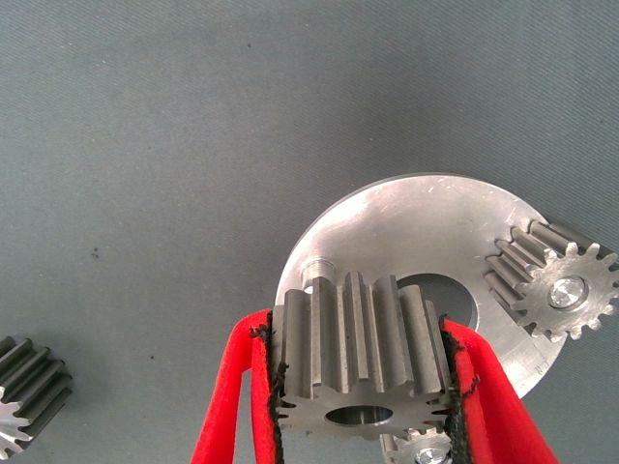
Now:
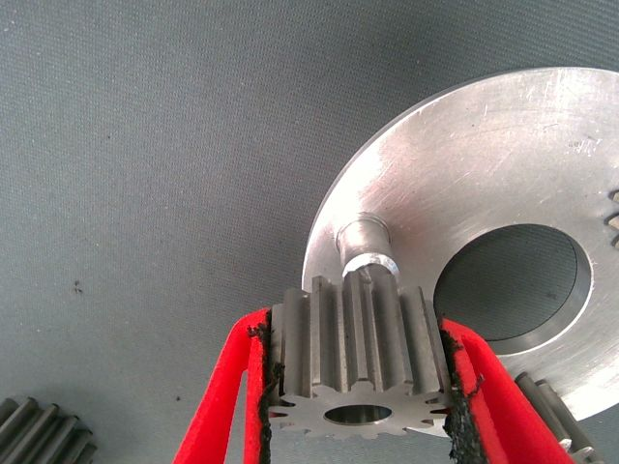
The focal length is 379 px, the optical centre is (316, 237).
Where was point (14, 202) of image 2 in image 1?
[65, 181]
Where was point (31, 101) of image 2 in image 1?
[100, 113]
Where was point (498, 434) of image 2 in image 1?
on the gripper
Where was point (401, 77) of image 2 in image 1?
[359, 147]
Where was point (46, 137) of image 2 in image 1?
[104, 140]
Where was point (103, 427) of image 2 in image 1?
[82, 374]
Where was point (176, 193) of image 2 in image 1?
[189, 196]
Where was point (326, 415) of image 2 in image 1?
on the gripper
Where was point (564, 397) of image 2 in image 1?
hidden
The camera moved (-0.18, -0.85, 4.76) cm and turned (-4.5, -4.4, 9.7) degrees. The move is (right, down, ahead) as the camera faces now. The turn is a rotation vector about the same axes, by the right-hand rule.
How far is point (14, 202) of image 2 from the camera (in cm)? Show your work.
In image 1: (65, 181)
Lens distortion: small
Without the rotation = (65, 181) rotated by (4.5, 4.4, -9.7) degrees = (95, 193)
Shift in x = 95 − 14 = 81 px
Pixels from centre = 95 − 316 = -221 px
Depth = (focal length × move right − pixels from centre × move ahead) / shift = (379 × (-0.18) − (-221) × 4.76) / 81 = (-68.22 − (-1051.96)) / 81 = 983.74 / 81 = 12.1 cm
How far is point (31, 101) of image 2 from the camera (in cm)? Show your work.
In image 1: (100, 113)
Lens distortion: small
Without the rotation = (100, 113) rotated by (4.5, 4.4, -9.7) degrees = (113, 121)
Shift in x = 113 − 31 = 82 px
Pixels from centre = 113 − 316 = -203 px
Depth = (focal length × move right − pixels from centre × move ahead) / shift = (379 × (-0.18) − (-203) × 4.76) / 82 = (-68.22 − (-966.28)) / 82 = 898.06 / 82 = 11.0 cm
